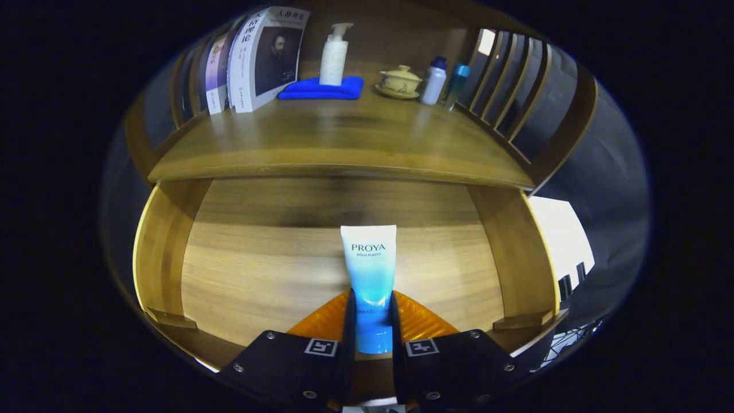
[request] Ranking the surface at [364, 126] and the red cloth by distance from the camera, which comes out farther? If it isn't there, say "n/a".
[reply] n/a
[request] Point to a lidded teacup. If it isn't there, say "n/a".
[reply] [400, 80]
[request] Who is nearer to the camera, the surface at [337, 253] or the surface at [390, 145]?
[reply] The surface at [390, 145] is in front.
[request] At which pixel can you see the folded blue cloth, and how far away, in inches? If it isn't there, say "n/a".
[reply] [321, 89], 9.1 inches
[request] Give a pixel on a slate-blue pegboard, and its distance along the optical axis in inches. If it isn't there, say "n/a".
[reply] n/a
